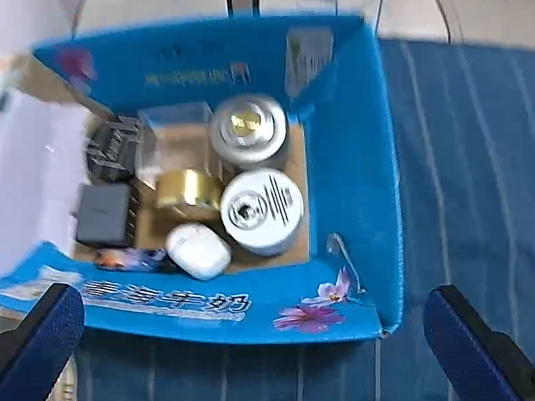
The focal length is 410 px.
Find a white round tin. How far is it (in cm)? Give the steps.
Location: (262, 211)
Opposite edges: (242, 248), (280, 171)
Apparent size = sqrt((280 - 242)^2 + (248 - 171)^2) = 86 px
Real size ≈ 6.7 cm
Distance from the camera = focal length * real size / apparent size = 410 * 6.7 / 86 = 31.9 cm
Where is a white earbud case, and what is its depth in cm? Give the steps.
Location: (197, 251)
Opposite edges: (172, 231), (224, 271)
Apparent size = sqrt((224 - 172)^2 + (271 - 231)^2) = 66 px
Real size ≈ 5.4 cm
Distance from the camera = focal length * real size / apparent size = 410 * 5.4 / 66 = 33.5 cm
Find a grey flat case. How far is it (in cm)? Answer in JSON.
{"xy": [104, 214], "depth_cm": 34.5}
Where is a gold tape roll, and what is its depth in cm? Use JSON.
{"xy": [189, 189], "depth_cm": 32.2}
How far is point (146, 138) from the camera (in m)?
0.373
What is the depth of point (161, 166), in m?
0.387
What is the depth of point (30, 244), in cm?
34.3
